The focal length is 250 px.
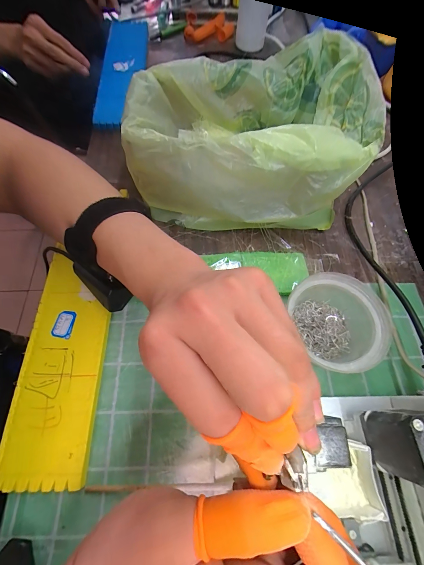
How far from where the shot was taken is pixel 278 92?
320 mm

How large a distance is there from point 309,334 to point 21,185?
0.318 metres

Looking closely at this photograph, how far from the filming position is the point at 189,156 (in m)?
0.269

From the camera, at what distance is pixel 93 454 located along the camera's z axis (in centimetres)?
24.0

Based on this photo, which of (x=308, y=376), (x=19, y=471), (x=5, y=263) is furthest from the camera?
(x=5, y=263)

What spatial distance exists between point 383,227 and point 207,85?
30.9 centimetres

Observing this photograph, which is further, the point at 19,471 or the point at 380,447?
the point at 19,471

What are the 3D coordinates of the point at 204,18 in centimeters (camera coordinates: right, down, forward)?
(-1.7, -62.0, 58.8)

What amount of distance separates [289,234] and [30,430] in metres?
0.369

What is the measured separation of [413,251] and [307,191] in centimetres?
18.8

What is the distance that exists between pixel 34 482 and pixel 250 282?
270mm

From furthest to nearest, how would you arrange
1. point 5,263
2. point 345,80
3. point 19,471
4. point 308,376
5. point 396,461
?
point 5,263 > point 345,80 > point 19,471 > point 396,461 > point 308,376

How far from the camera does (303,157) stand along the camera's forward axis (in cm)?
26.6

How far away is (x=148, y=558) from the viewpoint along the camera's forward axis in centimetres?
10.6

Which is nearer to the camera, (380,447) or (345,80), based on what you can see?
(380,447)

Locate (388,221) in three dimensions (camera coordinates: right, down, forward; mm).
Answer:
(259, -89, 366)

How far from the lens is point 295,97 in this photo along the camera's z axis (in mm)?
326

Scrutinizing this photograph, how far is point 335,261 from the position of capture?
336mm

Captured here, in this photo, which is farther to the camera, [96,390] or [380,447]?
[96,390]

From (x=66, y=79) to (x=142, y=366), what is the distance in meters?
0.604

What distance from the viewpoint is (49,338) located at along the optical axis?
274 millimetres

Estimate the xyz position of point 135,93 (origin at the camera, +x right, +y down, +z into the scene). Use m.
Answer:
(-0.089, -0.220, 0.290)

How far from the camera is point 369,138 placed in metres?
0.286
